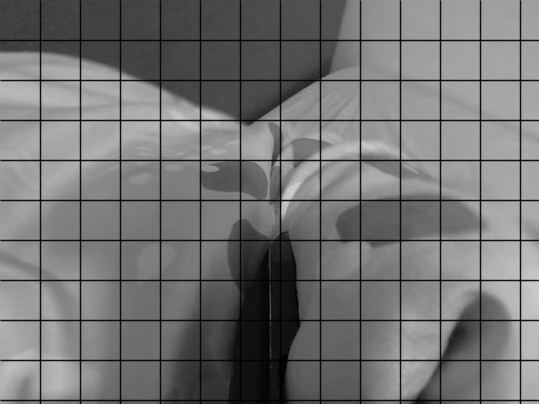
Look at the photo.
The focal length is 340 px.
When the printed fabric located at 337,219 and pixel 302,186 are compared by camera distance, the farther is pixel 302,186.
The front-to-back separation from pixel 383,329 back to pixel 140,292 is 2.1 centimeters.
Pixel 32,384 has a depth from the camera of 7.3 centimeters.
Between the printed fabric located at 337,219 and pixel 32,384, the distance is 7.5 centimeters.
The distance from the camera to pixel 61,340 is 7.7 centimeters.
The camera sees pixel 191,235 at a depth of 8.4 centimeters.
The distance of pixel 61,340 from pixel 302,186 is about 7.5 centimeters.
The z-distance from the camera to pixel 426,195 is 7.1 centimeters.
